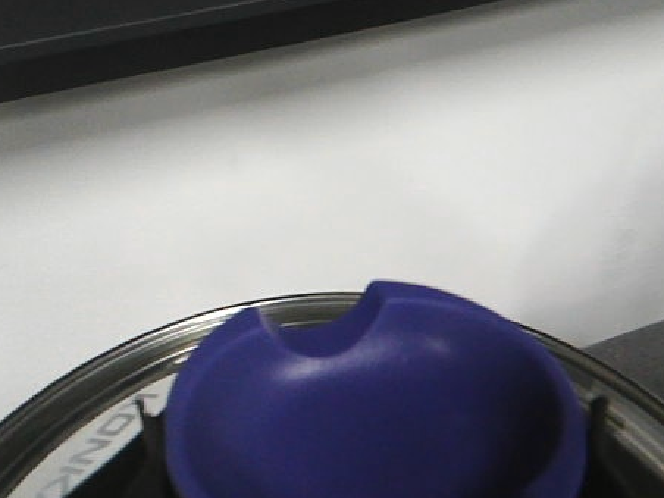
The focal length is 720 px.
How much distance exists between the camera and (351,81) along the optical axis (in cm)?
38.8

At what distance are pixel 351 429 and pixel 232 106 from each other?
0.294 meters

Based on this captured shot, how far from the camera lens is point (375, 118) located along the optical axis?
0.404 metres

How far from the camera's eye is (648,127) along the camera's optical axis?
1.548 feet

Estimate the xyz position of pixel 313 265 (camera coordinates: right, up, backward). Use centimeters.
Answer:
(-1.1, -1.0, -44.3)

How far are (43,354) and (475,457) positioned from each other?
367 millimetres

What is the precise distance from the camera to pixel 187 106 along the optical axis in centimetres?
36.7

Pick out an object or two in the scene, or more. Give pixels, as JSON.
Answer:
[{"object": "glass lid", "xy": [69, 392]}]

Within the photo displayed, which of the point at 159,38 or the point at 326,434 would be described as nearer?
the point at 326,434

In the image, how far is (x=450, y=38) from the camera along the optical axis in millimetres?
394

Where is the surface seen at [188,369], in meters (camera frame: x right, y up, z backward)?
(-0.019, -0.016, -0.099)

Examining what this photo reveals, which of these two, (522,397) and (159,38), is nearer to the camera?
(522,397)

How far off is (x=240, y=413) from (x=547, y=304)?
46.1 centimetres

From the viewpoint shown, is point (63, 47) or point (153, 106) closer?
point (63, 47)

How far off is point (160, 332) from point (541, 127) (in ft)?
1.020

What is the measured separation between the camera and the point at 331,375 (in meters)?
0.105

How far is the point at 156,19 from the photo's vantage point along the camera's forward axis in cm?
27.5

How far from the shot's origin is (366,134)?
40.7 centimetres
